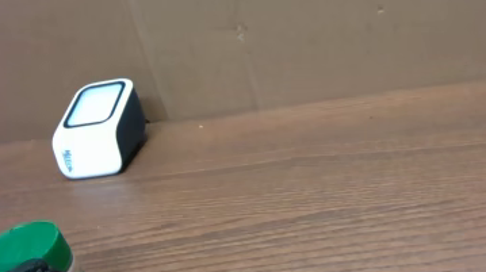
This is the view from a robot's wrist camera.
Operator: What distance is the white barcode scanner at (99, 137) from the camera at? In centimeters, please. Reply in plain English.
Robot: The camera sees the white barcode scanner at (99, 137) at a depth of 54.3 cm.
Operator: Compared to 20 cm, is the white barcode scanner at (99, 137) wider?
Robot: Nope
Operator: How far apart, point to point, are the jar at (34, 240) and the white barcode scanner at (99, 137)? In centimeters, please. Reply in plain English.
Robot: Straight-line distance, the jar at (34, 240) to the white barcode scanner at (99, 137): 24.6 cm.
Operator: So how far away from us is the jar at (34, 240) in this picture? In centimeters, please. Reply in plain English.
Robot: In camera coordinates, the jar at (34, 240) has a depth of 31.1 cm.
